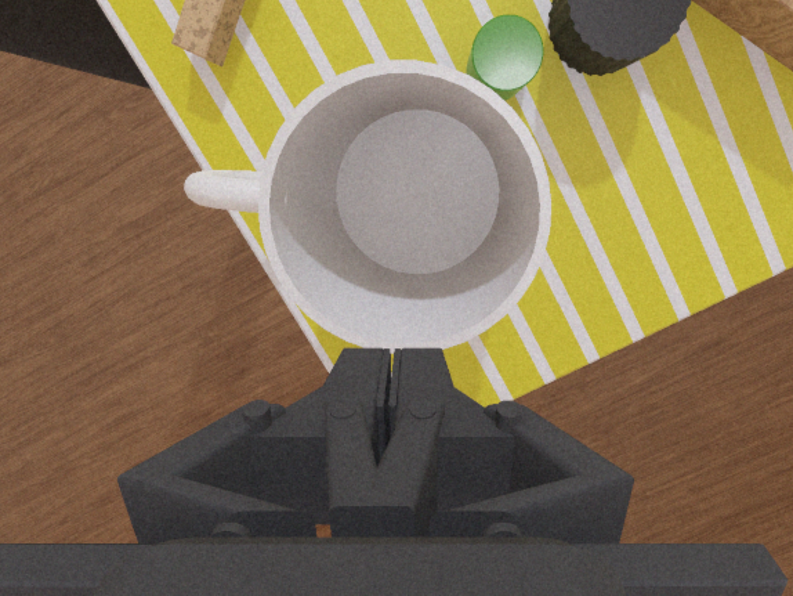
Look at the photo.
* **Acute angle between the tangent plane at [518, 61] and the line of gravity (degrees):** 90
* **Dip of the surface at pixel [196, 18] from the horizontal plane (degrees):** 0
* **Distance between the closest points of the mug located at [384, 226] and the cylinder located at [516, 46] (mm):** 10
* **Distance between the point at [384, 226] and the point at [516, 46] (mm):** 92
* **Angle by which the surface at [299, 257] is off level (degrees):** 90
